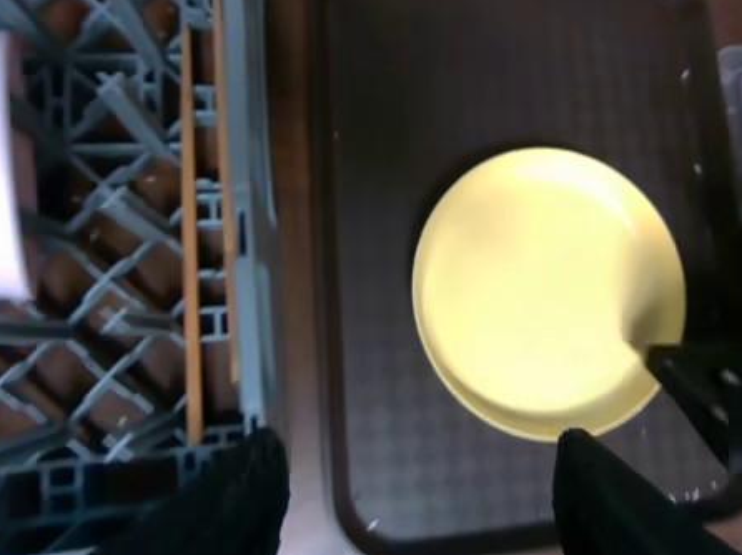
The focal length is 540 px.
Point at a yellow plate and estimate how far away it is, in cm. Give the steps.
Pixel: (548, 270)
Edge pixels: (549, 150), (549, 439)
Size in pixels = 439 − 150 = 289 px
Physical size ≈ 19.1 cm
Depth = focal length × physical size / size in pixels = 540 × 19.1 / 289 = 35.7 cm
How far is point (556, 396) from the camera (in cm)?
35.1
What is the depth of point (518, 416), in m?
0.344
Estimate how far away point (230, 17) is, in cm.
24.6
